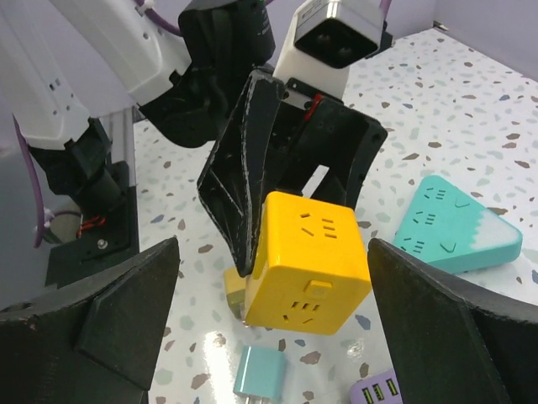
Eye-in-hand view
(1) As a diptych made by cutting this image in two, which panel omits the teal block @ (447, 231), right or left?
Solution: left
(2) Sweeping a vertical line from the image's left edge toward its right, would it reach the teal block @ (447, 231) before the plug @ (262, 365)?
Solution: no
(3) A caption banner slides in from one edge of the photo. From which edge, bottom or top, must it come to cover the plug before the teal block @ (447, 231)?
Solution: bottom
